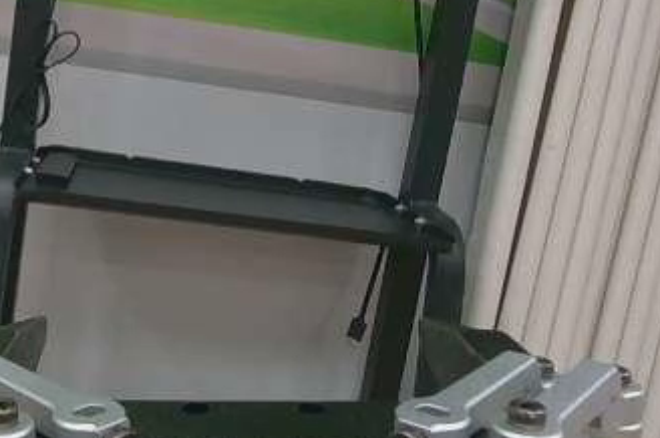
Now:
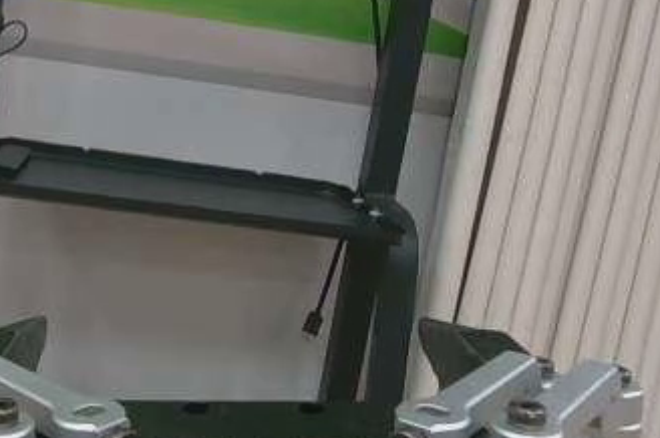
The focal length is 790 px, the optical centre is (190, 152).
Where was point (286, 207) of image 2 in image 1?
[338, 216]
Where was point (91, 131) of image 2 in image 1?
[133, 139]
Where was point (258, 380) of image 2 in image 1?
[296, 385]
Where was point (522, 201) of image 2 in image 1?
[564, 208]
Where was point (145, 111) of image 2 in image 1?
[187, 119]
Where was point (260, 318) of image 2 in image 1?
[299, 323]
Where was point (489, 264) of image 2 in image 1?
[531, 270]
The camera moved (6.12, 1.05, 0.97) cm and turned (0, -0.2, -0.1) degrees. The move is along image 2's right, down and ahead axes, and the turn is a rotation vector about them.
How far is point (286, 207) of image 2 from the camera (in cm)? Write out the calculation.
Match in image 1: (338, 216)
Lens distortion: small
Corrected for the turn = (338, 216) rotated by (0, 0.2, 0.1) degrees = (341, 216)
Parallax in x = 341 - 286 = 55 px
Pixels from centre = 341 - 190 = 151 px
Depth = (focal length · move right - pixels from centre · move ahead) / parallax = (790 · 6.12 - 151 · 0.97) / 55 = (4834.8 - 146.47) / 55 = 4688.33 / 55 = 85.2 cm
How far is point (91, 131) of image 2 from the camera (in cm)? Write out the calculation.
Match in image 1: (133, 139)
Lens distortion: small
Corrected for the turn = (133, 139) rotated by (0, 0.2, 0.1) degrees = (136, 139)
Parallax in x = 136 - 91 = 45 px
Pixels from centre = 136 - 190 = -54 px
Depth = (focal length · move right - pixels from centre · move ahead) / parallax = (790 · 6.12 - (-54) · 0.97) / 45 = (4834.8 - (-52.38)) / 45 = 4887.18 / 45 = 108.6 cm
